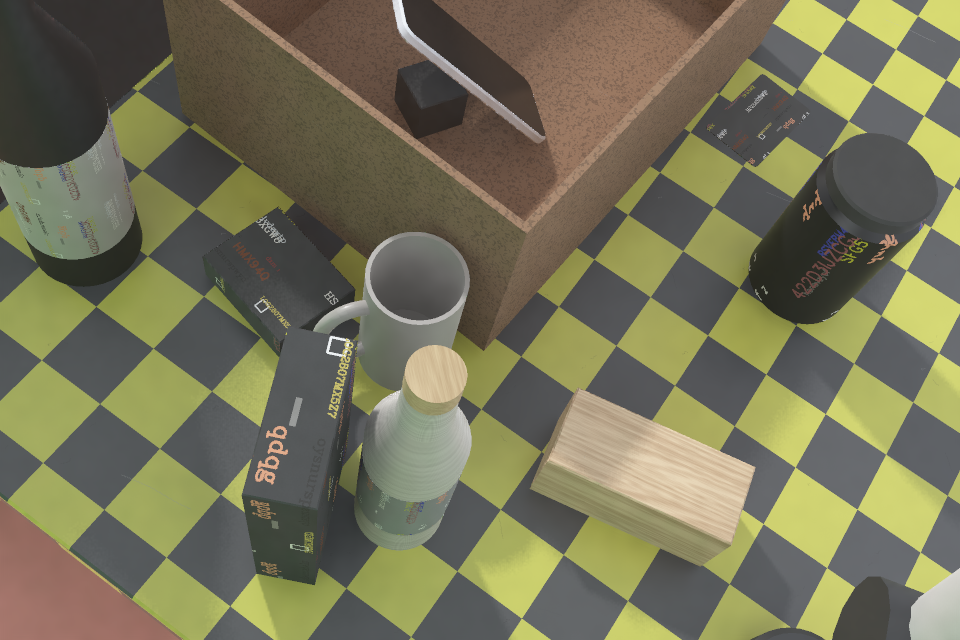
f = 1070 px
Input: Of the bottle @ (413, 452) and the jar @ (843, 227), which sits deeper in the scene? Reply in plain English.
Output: The jar is the more distant one.
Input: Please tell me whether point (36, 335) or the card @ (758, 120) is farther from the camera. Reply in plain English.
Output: the card @ (758, 120)
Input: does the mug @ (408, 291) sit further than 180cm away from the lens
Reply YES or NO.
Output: NO.
